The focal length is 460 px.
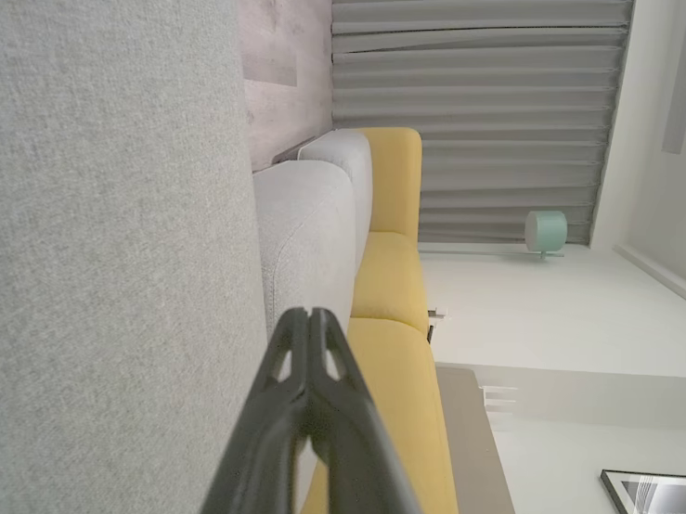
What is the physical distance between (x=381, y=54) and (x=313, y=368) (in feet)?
12.191

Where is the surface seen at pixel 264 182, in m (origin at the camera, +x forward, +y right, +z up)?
(1.073, -0.188, 0.177)

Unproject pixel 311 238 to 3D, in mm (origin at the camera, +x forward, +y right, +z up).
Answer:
(801, -57, 32)

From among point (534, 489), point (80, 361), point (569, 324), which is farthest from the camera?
point (569, 324)

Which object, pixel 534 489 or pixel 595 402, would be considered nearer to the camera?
pixel 534 489

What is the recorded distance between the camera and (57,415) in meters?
0.137

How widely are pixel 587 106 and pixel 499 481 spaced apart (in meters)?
3.018

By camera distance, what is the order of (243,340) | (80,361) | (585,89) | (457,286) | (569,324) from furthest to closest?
(585,89)
(457,286)
(569,324)
(243,340)
(80,361)

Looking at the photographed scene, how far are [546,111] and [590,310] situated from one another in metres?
1.635

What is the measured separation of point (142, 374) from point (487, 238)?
384.7cm

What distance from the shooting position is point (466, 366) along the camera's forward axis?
202.7 cm

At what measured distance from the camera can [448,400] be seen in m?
1.787

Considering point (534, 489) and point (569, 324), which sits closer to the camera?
point (534, 489)

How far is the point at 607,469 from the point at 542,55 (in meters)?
2.790

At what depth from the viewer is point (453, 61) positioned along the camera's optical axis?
3.439 m

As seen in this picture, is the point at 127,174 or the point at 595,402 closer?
the point at 127,174

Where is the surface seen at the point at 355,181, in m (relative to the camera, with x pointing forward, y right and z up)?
(1.842, 0.049, 0.301)

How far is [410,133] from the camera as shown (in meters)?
2.899

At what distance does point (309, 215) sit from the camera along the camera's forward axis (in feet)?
2.840

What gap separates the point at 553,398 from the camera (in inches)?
79.89

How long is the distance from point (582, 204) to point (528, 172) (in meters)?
0.503

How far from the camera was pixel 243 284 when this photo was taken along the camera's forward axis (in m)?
0.327

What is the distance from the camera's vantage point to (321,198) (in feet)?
3.424
